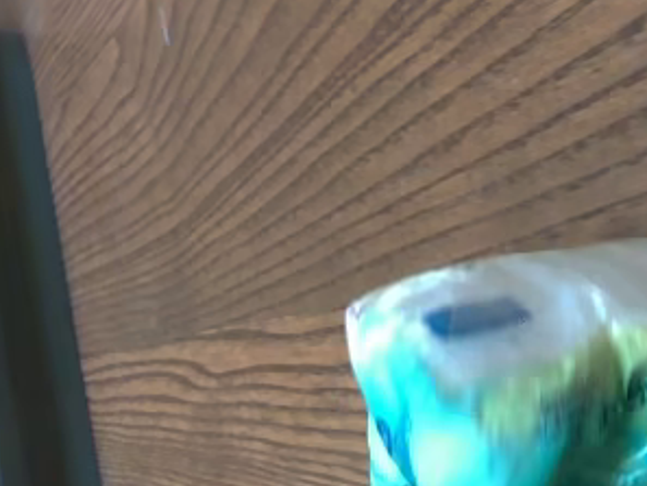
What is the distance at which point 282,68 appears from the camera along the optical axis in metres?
0.198

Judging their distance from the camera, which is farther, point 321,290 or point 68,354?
point 68,354

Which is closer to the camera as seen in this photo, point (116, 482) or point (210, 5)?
point (210, 5)

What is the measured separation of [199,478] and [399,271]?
154 mm

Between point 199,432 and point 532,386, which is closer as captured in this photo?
point 532,386

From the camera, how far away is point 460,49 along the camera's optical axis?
14.0 cm

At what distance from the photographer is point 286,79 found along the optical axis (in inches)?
7.76

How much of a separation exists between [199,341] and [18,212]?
181 mm

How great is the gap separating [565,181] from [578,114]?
1.2cm

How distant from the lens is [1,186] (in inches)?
15.54

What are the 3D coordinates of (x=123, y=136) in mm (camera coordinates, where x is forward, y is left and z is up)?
(311, 78, 43)

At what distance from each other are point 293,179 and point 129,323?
0.156m

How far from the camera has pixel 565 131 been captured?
11.8 cm

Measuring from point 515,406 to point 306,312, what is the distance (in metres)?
0.125

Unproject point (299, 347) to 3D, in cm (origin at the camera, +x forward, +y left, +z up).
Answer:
(20.4, 0.6, -2.9)

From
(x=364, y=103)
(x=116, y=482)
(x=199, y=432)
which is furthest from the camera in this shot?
(x=116, y=482)

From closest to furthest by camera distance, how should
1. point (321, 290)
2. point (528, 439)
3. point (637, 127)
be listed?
point (528, 439)
point (637, 127)
point (321, 290)

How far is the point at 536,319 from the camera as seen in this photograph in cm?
8.7

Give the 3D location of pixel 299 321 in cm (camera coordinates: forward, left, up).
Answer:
(20.2, 0.6, -2.2)

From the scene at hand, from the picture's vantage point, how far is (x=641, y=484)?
0.095m

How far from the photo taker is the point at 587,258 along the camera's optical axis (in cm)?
9.9

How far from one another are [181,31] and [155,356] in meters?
0.128

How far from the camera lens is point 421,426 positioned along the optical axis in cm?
7.9
